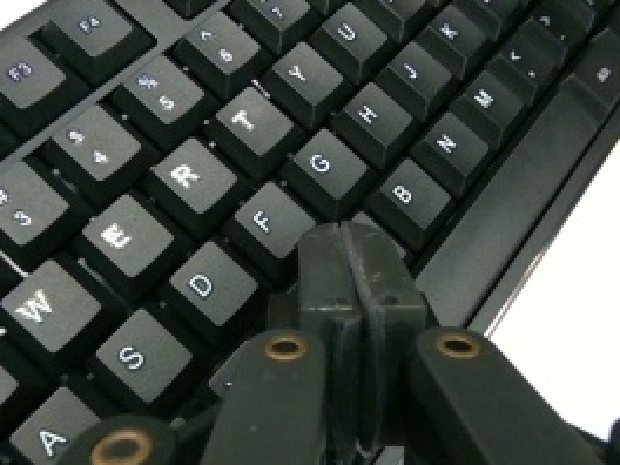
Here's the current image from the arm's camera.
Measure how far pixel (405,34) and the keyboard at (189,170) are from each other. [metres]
0.071 m.
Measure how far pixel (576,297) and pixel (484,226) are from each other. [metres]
0.044 m.
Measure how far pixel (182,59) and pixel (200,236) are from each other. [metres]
0.044 m.
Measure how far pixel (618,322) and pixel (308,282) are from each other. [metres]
0.111 m.
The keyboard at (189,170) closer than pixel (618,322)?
Yes.
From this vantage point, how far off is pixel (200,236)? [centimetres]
10.8 cm.
